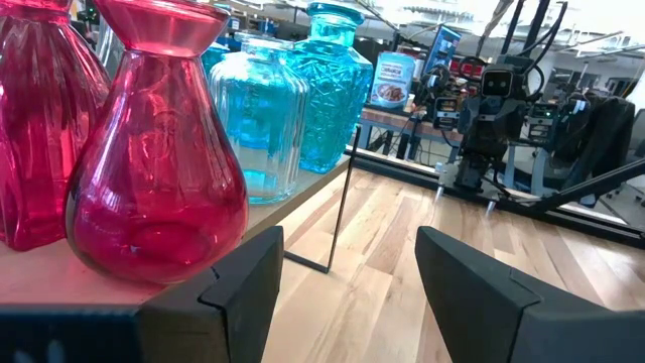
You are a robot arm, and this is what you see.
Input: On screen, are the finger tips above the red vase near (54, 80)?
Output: No
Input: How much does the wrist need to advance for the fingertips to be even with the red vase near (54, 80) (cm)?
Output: Roughly 3.6 cm
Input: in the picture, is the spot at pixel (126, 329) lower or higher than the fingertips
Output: Lower
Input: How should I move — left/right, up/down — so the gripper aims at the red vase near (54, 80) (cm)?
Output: Left by 11.6 cm, up by 5.0 cm
